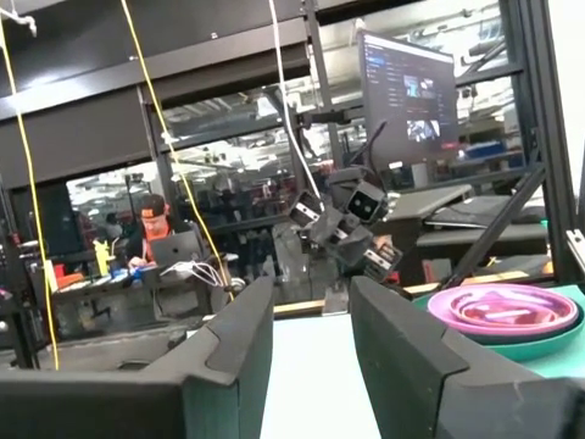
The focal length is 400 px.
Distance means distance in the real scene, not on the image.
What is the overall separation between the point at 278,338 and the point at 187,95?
8.779 feet

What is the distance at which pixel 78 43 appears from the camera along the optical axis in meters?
2.912

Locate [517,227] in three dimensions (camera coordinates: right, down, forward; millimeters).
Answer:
(548, 20, 985)

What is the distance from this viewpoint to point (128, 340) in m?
3.327

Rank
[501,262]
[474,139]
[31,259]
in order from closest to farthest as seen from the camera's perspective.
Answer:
[501,262]
[31,259]
[474,139]

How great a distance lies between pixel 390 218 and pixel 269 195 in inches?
89.75

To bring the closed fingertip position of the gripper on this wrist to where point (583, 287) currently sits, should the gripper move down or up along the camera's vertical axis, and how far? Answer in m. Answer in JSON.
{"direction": "down", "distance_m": 0.094}

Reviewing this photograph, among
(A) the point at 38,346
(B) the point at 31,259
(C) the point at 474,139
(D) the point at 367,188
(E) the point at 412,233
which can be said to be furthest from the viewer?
(C) the point at 474,139

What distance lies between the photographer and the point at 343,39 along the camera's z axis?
305.3 cm

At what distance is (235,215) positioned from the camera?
3376 mm

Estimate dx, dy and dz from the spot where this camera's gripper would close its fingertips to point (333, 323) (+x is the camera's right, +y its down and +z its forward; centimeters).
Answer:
(6.8, 16.9, 61.0)

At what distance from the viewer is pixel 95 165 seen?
3117mm

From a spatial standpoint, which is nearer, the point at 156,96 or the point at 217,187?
the point at 156,96

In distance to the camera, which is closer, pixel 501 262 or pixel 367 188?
pixel 367 188

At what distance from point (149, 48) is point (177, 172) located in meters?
0.949

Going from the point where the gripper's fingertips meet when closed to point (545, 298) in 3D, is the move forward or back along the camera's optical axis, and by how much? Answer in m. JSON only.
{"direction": "forward", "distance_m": 0.491}

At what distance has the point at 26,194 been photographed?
3159mm

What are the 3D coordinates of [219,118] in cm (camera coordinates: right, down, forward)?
(-60.0, -82.6, 323.1)

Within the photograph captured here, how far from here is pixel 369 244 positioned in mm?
590

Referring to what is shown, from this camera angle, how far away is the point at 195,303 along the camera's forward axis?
2350mm

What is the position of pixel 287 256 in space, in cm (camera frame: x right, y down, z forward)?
(-5.2, 32.1, 340.3)

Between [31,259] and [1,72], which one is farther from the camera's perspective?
[1,72]

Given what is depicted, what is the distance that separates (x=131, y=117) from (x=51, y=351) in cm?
193.2

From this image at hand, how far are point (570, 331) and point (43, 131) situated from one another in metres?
3.609

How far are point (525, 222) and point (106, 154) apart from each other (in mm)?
3001

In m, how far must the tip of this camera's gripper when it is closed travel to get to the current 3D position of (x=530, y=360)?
0.504

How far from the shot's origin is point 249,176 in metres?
3.344
